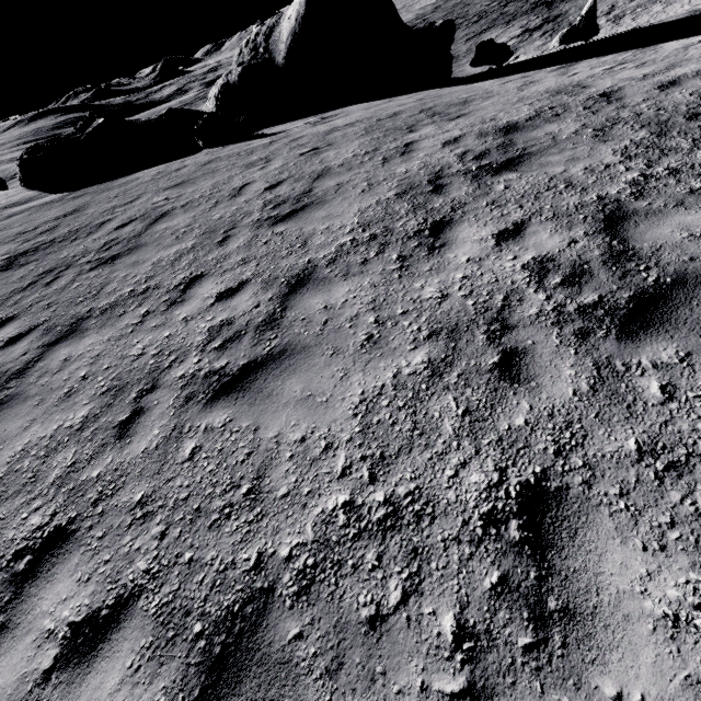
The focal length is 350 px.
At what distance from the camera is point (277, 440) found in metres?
3.30

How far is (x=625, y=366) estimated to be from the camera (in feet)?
9.59

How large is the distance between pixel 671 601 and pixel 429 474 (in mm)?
1456

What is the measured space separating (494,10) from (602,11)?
55.9 ft

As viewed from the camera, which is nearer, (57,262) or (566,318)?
(566,318)

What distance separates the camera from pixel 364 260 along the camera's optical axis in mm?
5074

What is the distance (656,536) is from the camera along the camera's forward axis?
212cm

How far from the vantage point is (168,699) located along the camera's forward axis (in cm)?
219

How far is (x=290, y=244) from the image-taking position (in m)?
6.00

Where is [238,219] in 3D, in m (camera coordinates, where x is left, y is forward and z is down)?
(2.37, 7.41, -2.77)

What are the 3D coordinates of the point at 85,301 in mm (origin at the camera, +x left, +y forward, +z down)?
(4897, 6488, -902)

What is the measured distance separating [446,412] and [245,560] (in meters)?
1.97

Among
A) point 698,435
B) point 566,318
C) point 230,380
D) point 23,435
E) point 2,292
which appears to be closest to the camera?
point 698,435

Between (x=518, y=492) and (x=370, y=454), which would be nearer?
(x=518, y=492)

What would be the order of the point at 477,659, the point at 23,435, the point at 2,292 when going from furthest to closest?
the point at 2,292 → the point at 23,435 → the point at 477,659

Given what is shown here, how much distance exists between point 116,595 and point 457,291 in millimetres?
4232

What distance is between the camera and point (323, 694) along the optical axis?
2020 mm

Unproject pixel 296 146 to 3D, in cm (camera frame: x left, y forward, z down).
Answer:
(165, 1064, -620)

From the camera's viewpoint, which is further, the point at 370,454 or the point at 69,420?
the point at 69,420

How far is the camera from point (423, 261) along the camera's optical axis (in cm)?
472

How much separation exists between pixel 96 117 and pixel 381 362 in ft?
151

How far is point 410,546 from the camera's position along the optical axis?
2.42 meters

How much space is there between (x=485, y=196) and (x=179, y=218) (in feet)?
22.5
